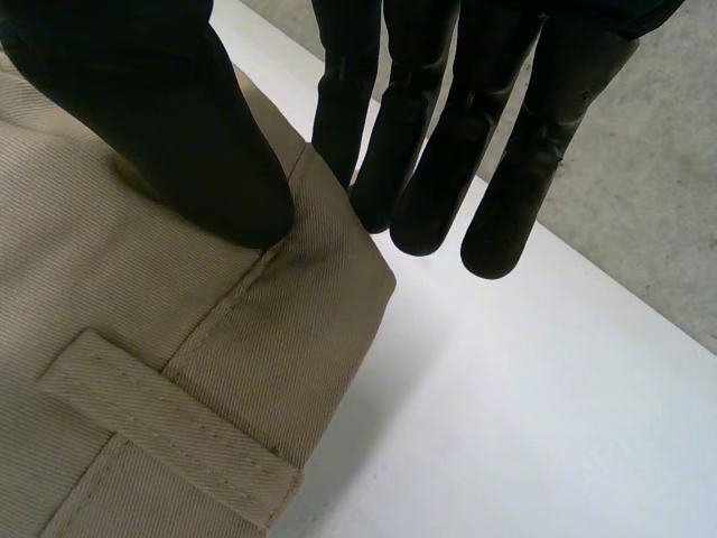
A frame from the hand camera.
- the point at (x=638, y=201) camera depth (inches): 21.8
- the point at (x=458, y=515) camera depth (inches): 12.0
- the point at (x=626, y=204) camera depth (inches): 22.1
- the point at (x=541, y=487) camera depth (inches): 13.6
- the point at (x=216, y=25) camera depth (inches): 25.3
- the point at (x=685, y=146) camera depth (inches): 20.2
